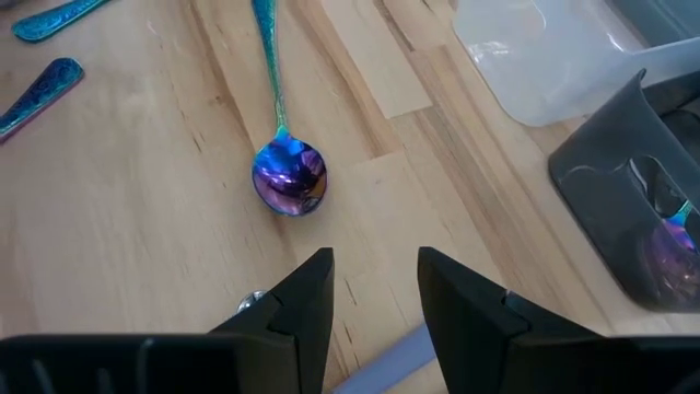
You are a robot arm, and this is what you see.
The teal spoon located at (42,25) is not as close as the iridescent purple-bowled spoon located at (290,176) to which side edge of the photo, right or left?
right
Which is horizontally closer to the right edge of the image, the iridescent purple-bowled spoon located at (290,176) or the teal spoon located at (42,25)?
the iridescent purple-bowled spoon
